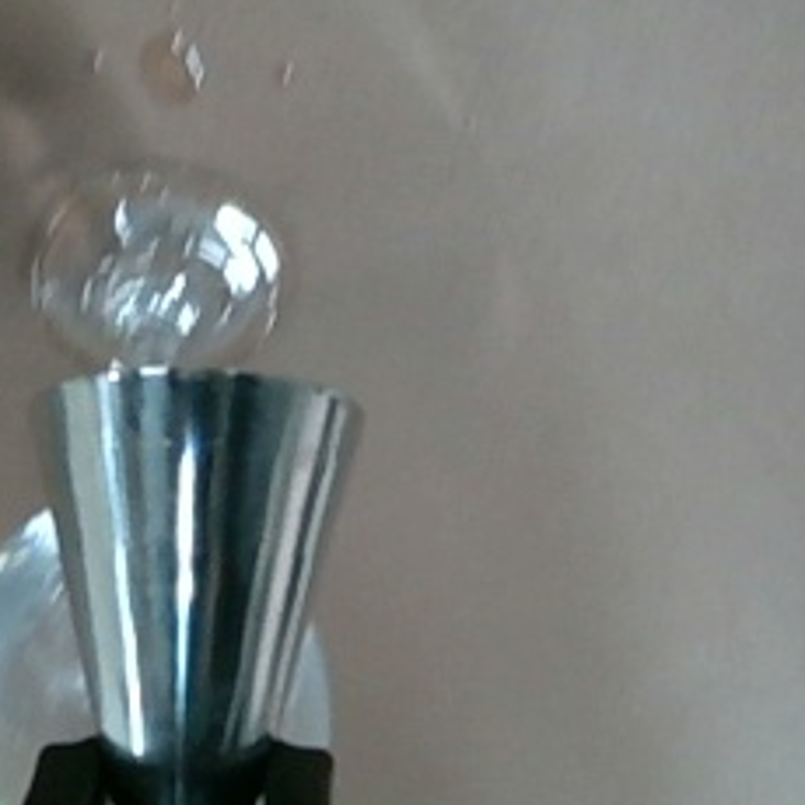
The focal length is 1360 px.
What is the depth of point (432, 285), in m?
0.370
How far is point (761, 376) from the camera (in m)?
0.394
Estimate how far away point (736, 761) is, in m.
0.515
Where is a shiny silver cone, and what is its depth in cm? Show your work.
Pixel: (190, 477)
Edge pixels: (112, 742), (209, 373)
Apparent size = √((209 − 112)² + (742 − 373)²) = 382 px
Physical size ≈ 4.1 cm
Distance from the camera = focal length × physical size / apparent size = 1360 × 4.1 / 382 = 14.6 cm
